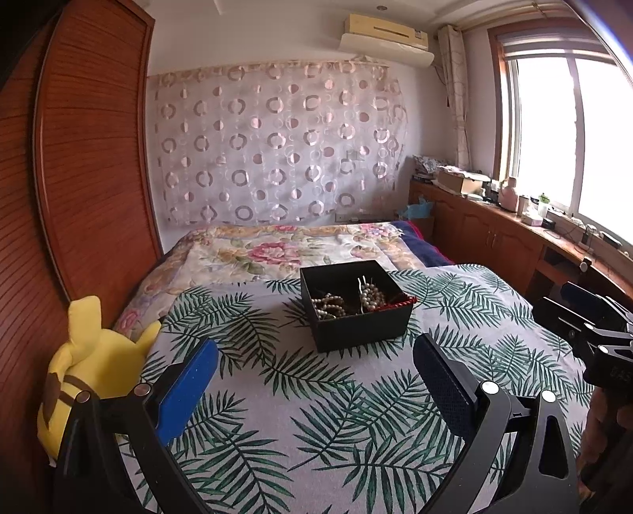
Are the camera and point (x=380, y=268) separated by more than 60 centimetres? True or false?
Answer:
false
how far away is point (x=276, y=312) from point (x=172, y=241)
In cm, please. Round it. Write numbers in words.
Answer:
two hundred sixteen centimetres
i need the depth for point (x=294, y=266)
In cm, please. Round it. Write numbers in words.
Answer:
one hundred seven centimetres
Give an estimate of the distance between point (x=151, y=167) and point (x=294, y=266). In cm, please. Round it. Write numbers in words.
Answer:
one hundred seventy-seven centimetres
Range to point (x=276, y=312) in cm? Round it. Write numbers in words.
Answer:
thirty-seven centimetres
